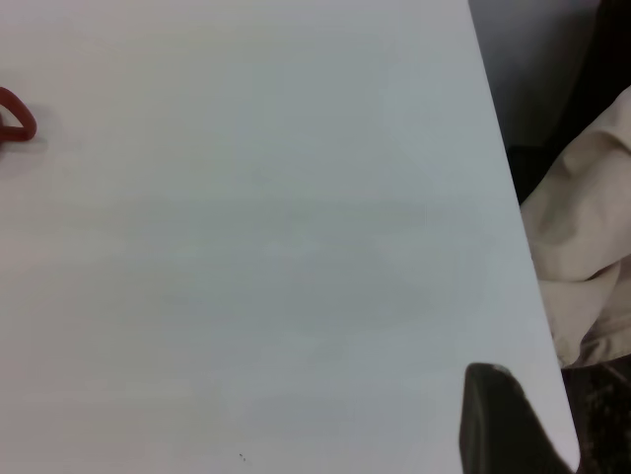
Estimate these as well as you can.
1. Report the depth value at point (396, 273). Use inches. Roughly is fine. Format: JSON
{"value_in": 21}
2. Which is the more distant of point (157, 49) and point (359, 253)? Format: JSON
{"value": "point (157, 49)"}
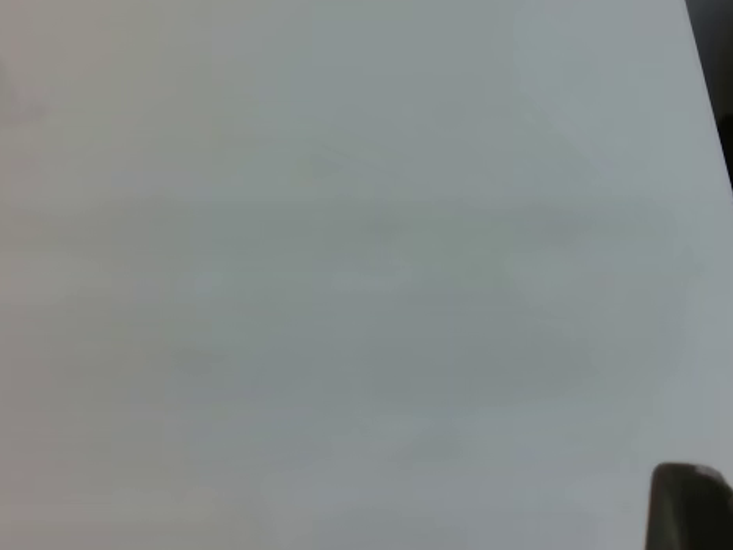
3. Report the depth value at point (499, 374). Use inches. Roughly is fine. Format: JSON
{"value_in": 20}
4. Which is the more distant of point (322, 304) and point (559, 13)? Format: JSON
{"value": "point (559, 13)"}
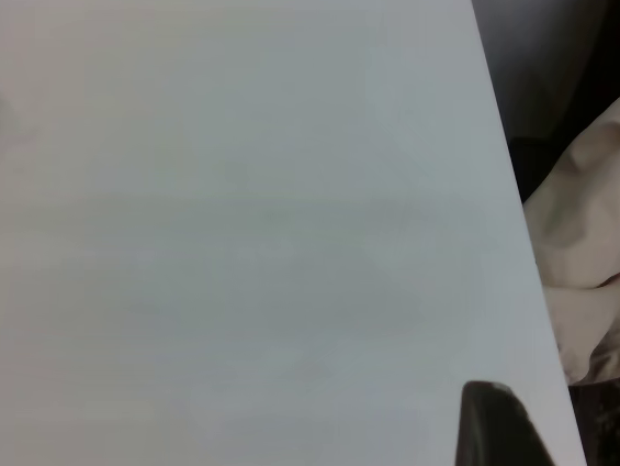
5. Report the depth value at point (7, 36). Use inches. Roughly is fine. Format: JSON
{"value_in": 24}
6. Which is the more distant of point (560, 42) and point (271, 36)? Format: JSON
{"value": "point (560, 42)"}
